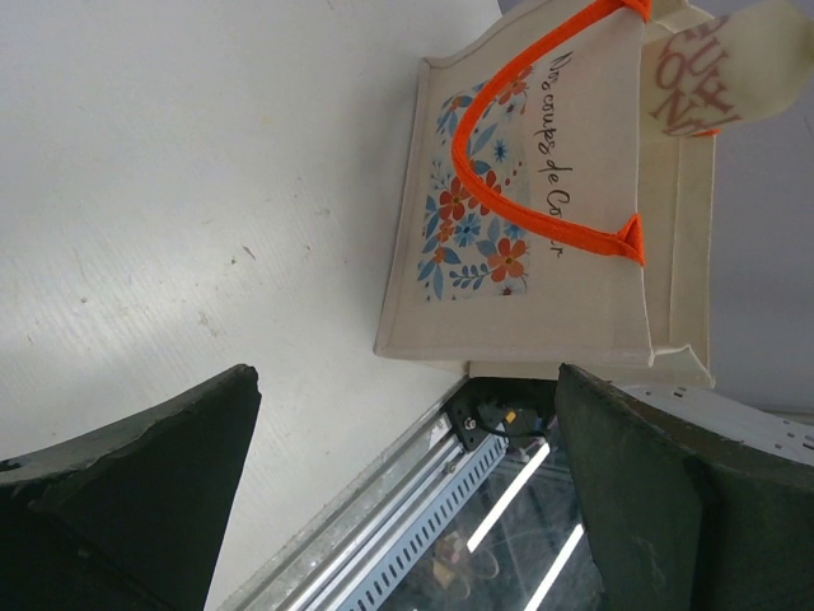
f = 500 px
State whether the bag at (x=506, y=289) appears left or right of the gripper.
right
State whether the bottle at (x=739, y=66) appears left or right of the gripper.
right
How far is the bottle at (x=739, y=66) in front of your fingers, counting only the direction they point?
270mm
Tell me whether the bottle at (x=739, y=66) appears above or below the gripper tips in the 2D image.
above
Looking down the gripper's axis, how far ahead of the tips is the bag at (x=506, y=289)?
201mm
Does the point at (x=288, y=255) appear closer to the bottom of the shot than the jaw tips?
no
